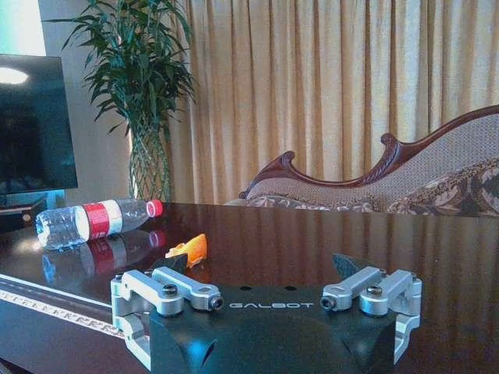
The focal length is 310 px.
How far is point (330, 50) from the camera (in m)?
2.169
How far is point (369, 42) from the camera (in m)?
2.062
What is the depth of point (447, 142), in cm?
150.0
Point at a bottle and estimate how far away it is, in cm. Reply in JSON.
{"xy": [79, 224], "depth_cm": 48.3}
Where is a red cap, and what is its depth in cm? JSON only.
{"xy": [154, 206], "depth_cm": 58.3}
